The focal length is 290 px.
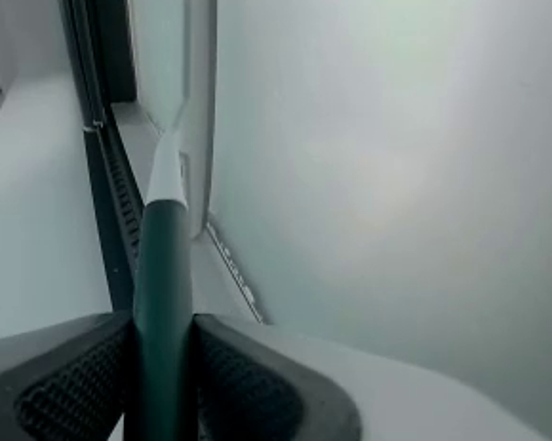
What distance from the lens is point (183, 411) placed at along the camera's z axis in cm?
8.4

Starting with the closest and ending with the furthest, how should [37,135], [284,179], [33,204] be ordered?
[284,179] → [33,204] → [37,135]

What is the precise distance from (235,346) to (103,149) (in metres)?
0.40

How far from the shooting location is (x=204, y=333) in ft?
0.32

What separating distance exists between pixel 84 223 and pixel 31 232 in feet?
0.27

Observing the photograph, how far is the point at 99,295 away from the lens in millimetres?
295

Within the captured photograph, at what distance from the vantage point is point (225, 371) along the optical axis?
0.09 meters

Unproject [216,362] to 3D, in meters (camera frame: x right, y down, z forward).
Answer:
(-0.017, 0.048, 0.092)

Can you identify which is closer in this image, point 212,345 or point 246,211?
point 212,345

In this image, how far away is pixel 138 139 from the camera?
14.65 inches

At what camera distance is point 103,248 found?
0.971ft

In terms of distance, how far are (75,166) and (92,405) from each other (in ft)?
1.64

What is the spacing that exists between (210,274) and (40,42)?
119.9 centimetres

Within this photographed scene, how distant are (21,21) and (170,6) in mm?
1055

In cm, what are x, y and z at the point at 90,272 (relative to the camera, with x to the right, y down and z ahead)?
(-22.5, 7.3, 30.9)

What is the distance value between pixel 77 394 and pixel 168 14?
0.32m

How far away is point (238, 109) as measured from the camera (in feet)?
0.62

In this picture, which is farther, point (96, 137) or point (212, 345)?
point (96, 137)

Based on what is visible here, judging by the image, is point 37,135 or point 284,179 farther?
point 37,135

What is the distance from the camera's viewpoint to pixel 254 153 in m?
0.19

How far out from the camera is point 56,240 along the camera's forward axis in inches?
12.65

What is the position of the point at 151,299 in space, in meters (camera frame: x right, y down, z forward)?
(-0.044, 0.031, 0.100)

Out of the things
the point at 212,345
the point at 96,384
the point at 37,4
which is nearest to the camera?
the point at 96,384
